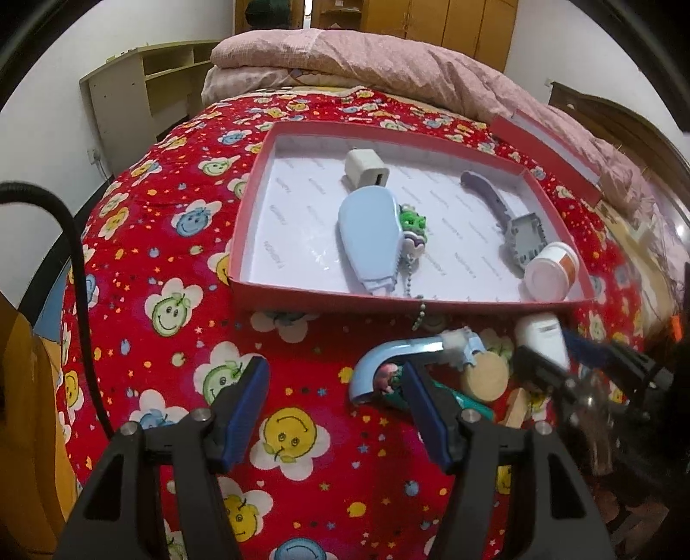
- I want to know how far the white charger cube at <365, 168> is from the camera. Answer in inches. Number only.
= 7.0
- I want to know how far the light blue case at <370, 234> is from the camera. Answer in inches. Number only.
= 6.1
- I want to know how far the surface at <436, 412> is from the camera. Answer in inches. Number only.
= 3.1
